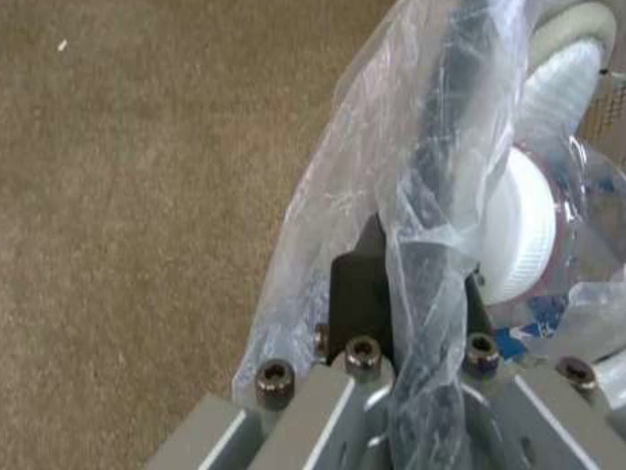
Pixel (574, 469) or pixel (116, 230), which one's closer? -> Pixel (574, 469).
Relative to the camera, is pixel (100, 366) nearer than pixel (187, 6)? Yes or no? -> Yes.
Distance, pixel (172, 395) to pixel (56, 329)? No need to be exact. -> 12cm.
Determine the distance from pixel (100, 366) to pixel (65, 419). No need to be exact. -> 4cm.
